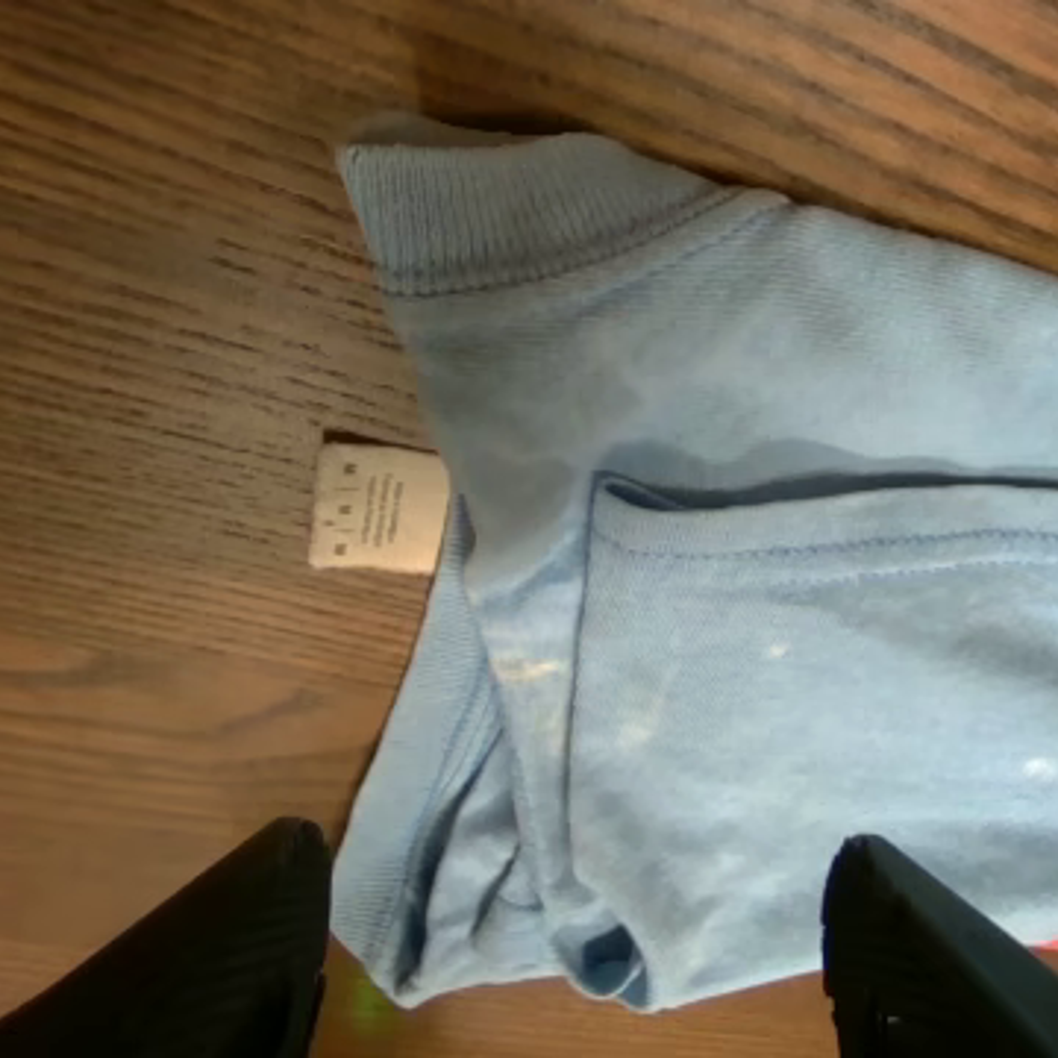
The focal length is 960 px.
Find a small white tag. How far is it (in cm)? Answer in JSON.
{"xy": [383, 486], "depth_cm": 16.5}
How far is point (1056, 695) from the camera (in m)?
0.188
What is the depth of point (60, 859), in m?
0.230
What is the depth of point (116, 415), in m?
0.153
